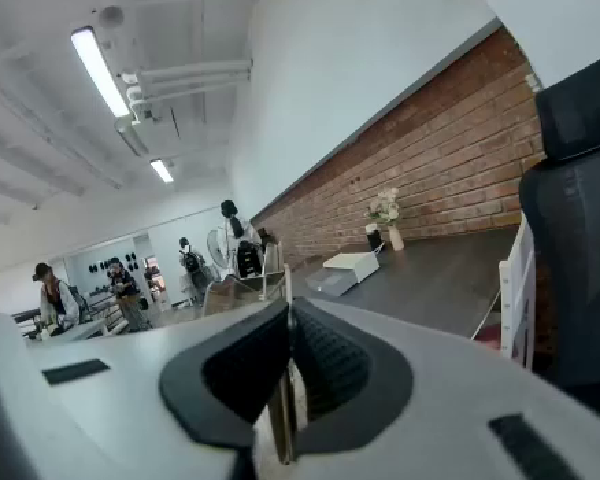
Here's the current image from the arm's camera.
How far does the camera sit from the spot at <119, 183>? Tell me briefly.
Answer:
Looking through the camera, the spot at <119, 183> is about 148.8 inches away.
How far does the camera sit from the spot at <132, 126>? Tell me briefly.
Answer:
Looking through the camera, the spot at <132, 126> is about 68.4 inches away.
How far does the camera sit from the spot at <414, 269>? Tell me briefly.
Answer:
Looking through the camera, the spot at <414, 269> is about 29.8 inches away.
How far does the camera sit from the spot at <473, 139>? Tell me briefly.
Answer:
Looking through the camera, the spot at <473, 139> is about 23.8 inches away.
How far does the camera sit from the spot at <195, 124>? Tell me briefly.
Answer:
Looking through the camera, the spot at <195, 124> is about 106.7 inches away.
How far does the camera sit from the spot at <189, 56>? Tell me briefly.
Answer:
Looking through the camera, the spot at <189, 56> is about 60.0 inches away.
